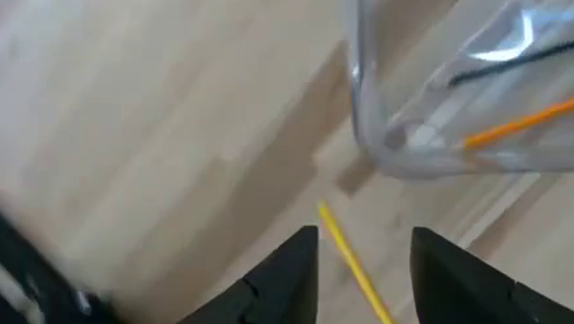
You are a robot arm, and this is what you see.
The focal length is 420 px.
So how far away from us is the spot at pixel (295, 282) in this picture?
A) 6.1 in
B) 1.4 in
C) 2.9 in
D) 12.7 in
C) 2.9 in
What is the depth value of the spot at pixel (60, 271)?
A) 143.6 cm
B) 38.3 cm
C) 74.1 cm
B) 38.3 cm
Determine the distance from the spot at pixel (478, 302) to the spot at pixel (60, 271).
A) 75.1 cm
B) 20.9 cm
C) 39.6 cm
C) 39.6 cm
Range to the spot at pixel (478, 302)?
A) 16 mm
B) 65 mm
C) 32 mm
B) 65 mm
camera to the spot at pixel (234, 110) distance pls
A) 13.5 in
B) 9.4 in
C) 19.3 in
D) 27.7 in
A) 13.5 in
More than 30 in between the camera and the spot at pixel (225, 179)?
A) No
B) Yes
A) No
